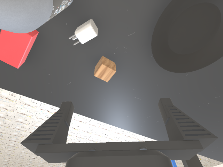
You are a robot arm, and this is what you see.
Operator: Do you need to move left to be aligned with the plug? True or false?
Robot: True.
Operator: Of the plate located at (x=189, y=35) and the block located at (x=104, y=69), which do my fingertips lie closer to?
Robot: The block.
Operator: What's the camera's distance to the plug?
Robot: 20.0 centimeters.
